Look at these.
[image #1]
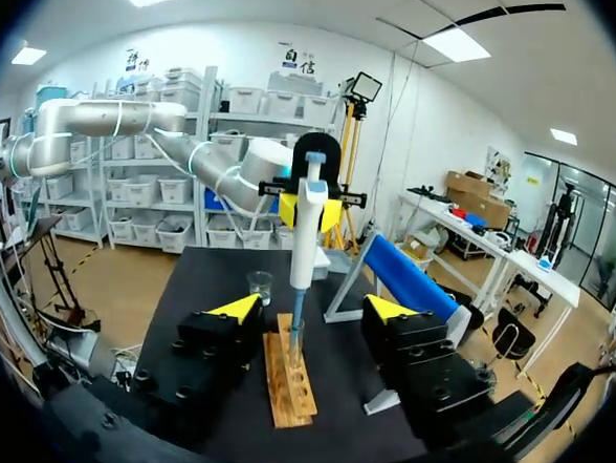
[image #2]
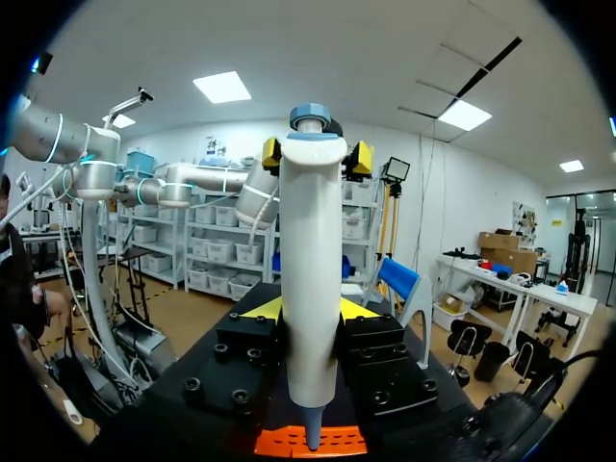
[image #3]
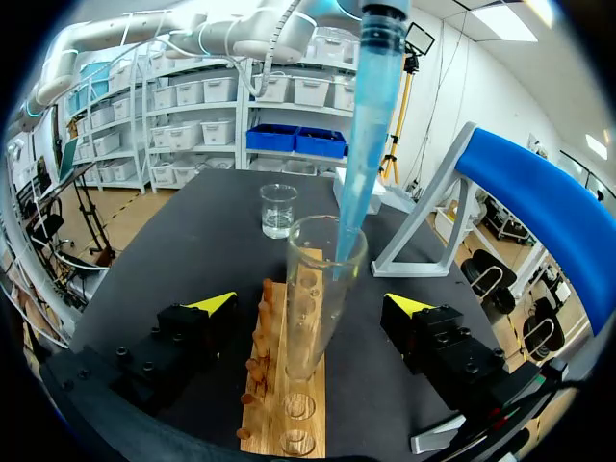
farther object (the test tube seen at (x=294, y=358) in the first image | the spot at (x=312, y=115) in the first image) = spot at (x=312, y=115) in the first image
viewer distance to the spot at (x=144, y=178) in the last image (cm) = 181.8
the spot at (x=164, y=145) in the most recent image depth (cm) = 158.2
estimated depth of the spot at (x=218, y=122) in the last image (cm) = 150.2
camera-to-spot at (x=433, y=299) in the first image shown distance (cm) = 29.3
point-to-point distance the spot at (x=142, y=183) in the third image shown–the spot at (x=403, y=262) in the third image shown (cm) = 267.6
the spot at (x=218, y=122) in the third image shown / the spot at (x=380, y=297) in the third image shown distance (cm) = 184.1
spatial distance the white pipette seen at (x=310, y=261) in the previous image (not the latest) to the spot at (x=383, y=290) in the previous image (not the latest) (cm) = 232.8
